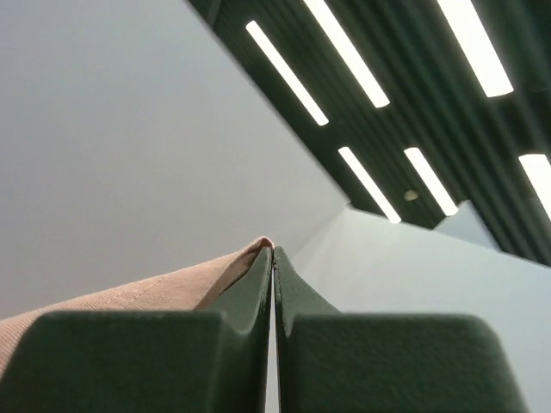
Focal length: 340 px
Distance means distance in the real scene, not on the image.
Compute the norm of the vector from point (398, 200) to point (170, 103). About 2.766 m.
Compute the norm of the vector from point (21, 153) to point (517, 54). About 2.416 m.
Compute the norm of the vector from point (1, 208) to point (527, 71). About 2.510 m.
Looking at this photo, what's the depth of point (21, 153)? About 0.622 m.
